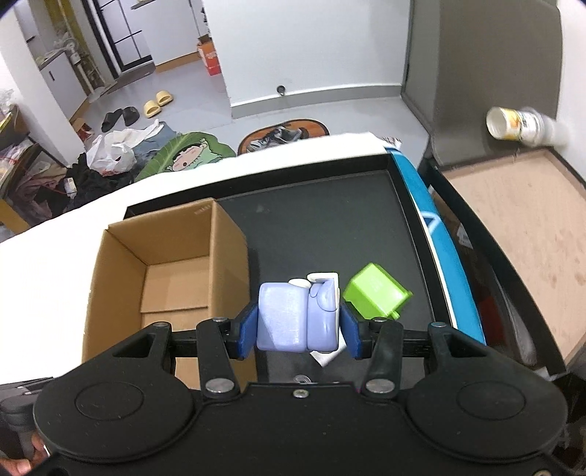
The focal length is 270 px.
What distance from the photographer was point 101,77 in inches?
77.07

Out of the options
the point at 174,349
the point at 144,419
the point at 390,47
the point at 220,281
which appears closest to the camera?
the point at 144,419

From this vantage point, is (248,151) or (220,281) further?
(248,151)

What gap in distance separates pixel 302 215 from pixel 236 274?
5.25 inches

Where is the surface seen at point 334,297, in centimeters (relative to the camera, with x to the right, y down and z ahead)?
(1.6, 2.6, 12.9)

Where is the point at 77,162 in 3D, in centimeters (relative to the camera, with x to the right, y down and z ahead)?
(-146.4, -53.3, 127.8)

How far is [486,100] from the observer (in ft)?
1.303

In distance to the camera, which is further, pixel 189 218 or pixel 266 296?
pixel 189 218

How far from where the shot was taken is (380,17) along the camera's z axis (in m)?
0.899

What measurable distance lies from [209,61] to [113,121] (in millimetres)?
814

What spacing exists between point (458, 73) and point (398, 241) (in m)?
0.355

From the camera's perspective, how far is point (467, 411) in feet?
0.138

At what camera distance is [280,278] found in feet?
1.046

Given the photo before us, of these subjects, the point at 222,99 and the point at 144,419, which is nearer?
the point at 144,419

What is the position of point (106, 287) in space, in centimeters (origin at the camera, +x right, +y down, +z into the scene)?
(-22.8, 5.1, 25.9)

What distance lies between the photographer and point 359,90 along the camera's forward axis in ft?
4.100

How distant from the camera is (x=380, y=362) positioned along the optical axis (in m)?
0.067

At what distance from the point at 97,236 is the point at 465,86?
73.0cm

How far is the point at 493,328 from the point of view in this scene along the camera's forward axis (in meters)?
0.325

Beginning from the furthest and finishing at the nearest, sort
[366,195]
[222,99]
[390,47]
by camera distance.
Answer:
[222,99] → [390,47] → [366,195]

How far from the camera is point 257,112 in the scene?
129.0 cm

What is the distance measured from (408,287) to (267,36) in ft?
4.024

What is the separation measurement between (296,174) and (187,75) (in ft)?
6.638
